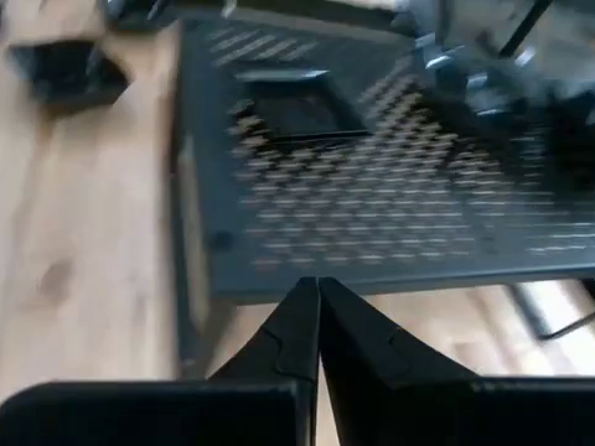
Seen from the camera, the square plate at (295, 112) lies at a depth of 219 millimetres.
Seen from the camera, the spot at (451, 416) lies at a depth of 39 millimetres.
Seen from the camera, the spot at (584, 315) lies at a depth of 387 millimetres.
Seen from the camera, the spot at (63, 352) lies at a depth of 238 millimetres.
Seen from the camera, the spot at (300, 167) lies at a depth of 192 millimetres.
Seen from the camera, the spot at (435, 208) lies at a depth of 201 millimetres.
